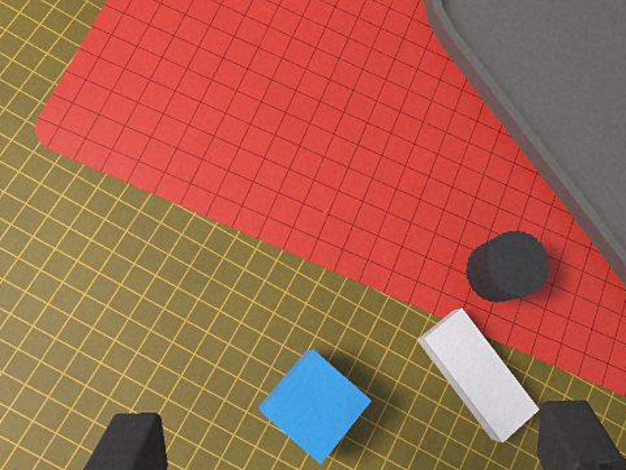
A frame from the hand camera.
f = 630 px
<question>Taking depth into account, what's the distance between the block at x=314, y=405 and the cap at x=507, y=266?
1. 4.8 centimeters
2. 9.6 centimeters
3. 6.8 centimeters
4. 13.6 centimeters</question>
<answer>2</answer>
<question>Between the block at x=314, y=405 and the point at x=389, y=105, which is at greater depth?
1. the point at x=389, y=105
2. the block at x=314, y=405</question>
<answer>1</answer>
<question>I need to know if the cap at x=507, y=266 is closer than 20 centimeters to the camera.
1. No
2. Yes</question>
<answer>1</answer>
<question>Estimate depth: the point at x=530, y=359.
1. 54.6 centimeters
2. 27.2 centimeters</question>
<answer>2</answer>
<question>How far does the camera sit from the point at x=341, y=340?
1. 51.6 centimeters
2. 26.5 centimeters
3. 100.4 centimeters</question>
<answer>2</answer>
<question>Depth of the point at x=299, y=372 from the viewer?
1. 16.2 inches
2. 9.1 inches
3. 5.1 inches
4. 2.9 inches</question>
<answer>2</answer>
